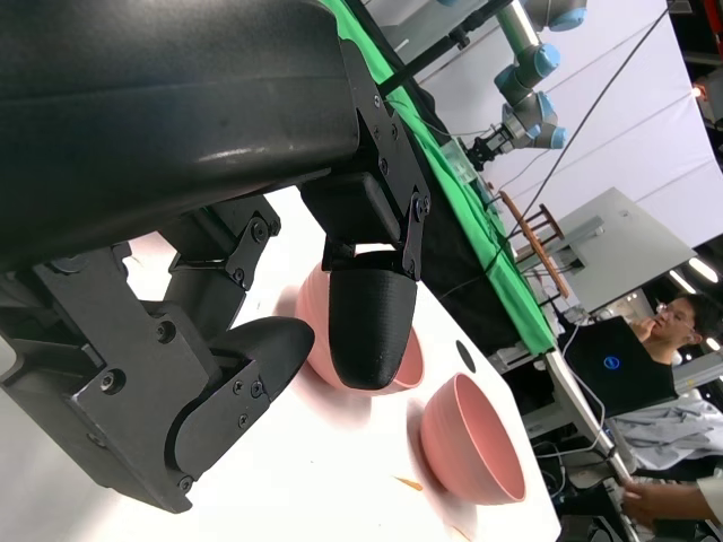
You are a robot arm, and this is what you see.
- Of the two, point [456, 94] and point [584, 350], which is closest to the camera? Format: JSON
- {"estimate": "point [584, 350]"}
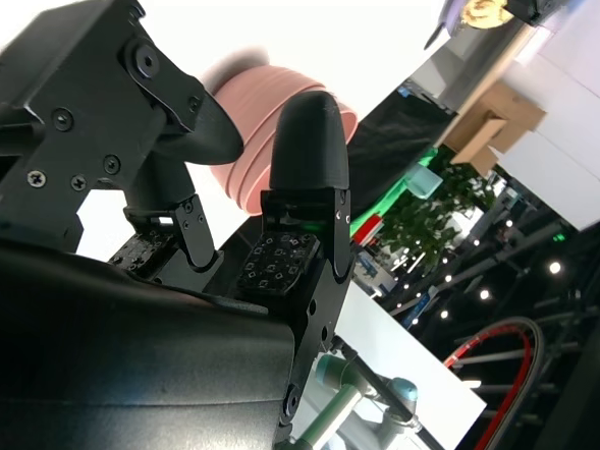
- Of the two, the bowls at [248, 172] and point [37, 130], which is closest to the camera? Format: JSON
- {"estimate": "point [37, 130]"}
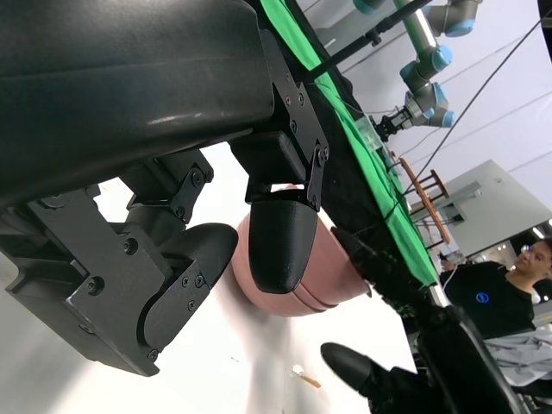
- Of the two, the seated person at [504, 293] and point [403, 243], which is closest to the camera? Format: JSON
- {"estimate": "point [403, 243]"}
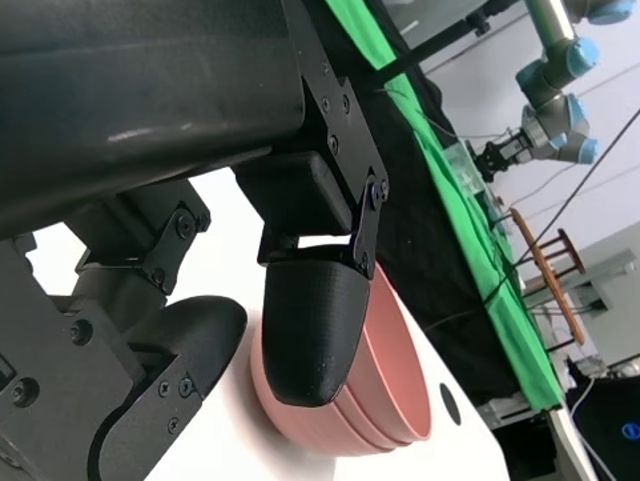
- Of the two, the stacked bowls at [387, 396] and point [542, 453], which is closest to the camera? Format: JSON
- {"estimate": "stacked bowls at [387, 396]"}
